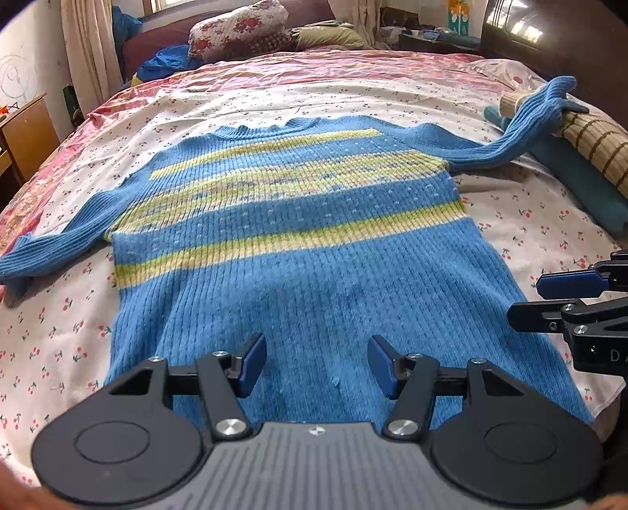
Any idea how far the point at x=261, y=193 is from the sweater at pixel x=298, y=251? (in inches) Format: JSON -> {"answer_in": 3.1}
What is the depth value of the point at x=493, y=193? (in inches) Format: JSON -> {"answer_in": 11.8}
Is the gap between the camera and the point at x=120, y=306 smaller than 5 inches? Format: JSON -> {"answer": false}
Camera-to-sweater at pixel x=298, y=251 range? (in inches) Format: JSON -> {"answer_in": 9.2}
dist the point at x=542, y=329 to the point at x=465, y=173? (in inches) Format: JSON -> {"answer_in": 9.2}
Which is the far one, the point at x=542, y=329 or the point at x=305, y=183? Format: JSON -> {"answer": "point at x=305, y=183"}
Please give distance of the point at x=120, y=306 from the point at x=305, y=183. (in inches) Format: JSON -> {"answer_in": 8.3}
